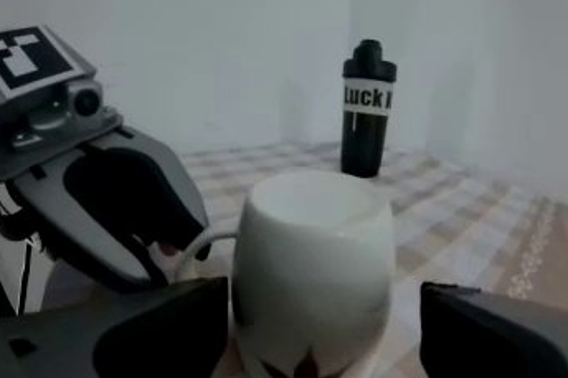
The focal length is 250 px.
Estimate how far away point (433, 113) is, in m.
0.546
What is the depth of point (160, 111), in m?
0.463
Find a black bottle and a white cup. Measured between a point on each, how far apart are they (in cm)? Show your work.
Black bottle: pixel (370, 76), depth ≈ 36.1 cm
White cup: pixel (314, 235), depth ≈ 7.9 cm
Gap across the image ≈ 17.1 cm
Depth gap = 36.1 - 7.9 = 28.2 cm
Straight-line distance = √(gap across the image² + depth gap²) = √(17.1² + 28.2²) = 33.0 cm
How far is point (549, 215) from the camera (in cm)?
29.8
